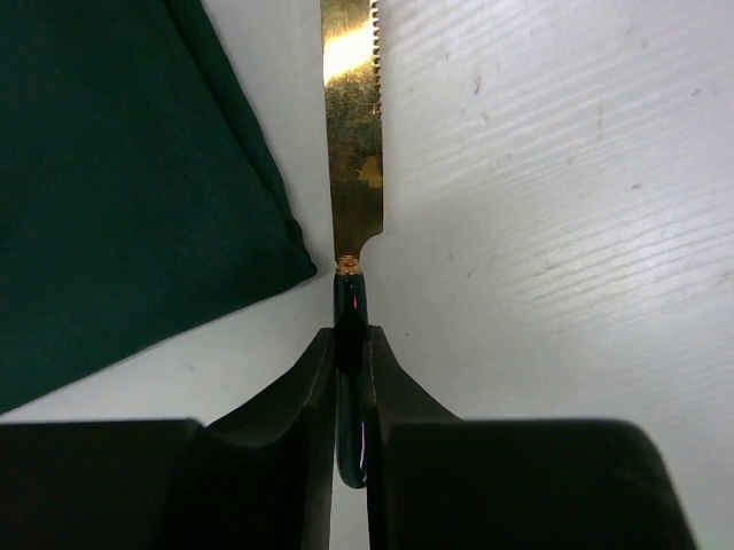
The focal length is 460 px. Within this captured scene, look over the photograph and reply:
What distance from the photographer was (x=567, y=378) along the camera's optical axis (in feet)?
0.532

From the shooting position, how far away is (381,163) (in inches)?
5.30

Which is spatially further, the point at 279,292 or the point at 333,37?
the point at 279,292

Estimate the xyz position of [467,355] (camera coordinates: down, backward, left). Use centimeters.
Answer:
(2.8, -16.5, -3.6)

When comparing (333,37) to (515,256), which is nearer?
(333,37)

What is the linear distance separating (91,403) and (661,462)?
0.220 metres

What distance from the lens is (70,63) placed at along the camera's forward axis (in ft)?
0.474

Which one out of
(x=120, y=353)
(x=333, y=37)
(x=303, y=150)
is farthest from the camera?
(x=120, y=353)

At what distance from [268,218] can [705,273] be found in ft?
0.469

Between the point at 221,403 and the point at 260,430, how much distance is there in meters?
0.127

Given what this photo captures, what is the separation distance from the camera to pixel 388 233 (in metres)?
0.155

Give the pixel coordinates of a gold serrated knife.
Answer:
[353,149]

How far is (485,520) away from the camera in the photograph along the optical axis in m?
0.029

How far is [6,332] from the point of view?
0.182 metres

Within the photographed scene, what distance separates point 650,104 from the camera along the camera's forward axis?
0.132 meters

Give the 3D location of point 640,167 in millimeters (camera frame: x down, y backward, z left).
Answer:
(-34, -138, -83)

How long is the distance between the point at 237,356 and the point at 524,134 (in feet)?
0.429

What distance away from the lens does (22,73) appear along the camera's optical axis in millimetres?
148
